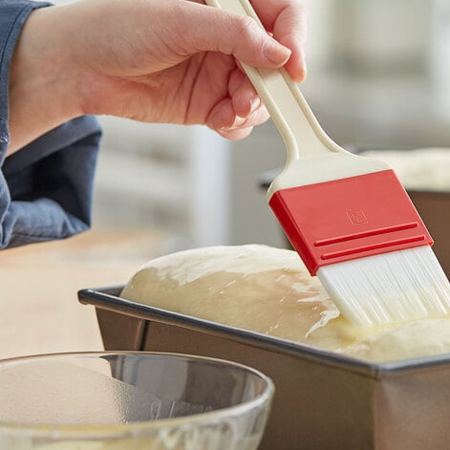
I want to know how far the spot at pixel column 169, row 93 is from the camera.
(a) 1022 mm
(b) 2186 mm
=> a
how far apart the red brush ferrule at column 349, row 219 and the spot at pixel column 169, row 93
(a) 132 mm
(b) 290 mm
=> b
In this picture, how far from the camera is the pastry brush?
(a) 775 mm
(b) 1510 mm
(c) 2943 mm
(d) 5734 mm
=> a
